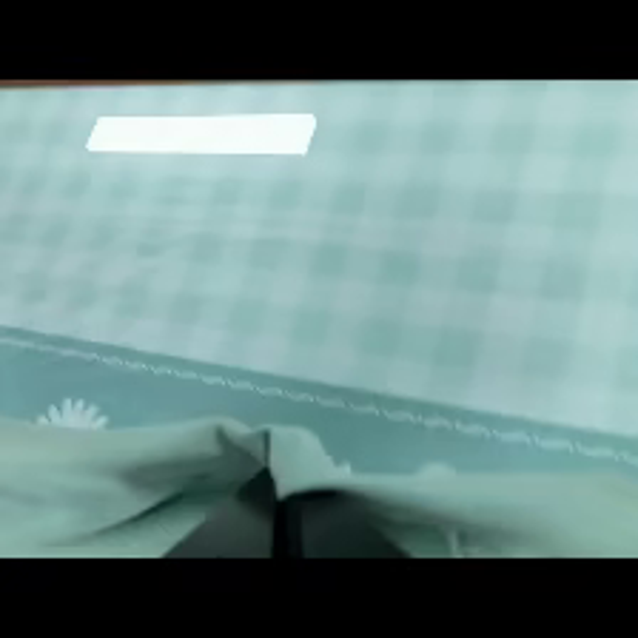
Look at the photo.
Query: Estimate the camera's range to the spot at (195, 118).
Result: 0.633 meters
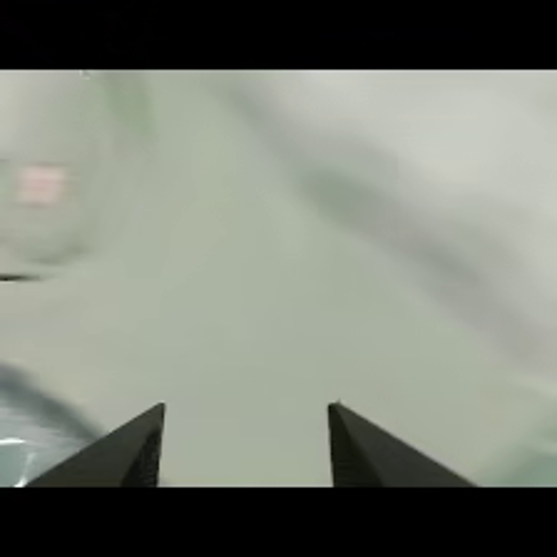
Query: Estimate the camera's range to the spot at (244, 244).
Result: 0.305 meters
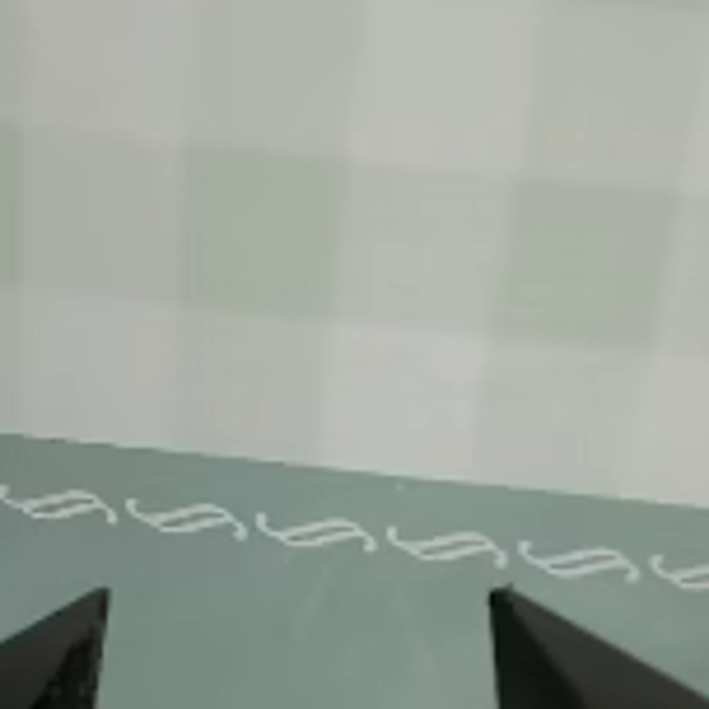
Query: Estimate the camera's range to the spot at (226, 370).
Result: 0.281 meters
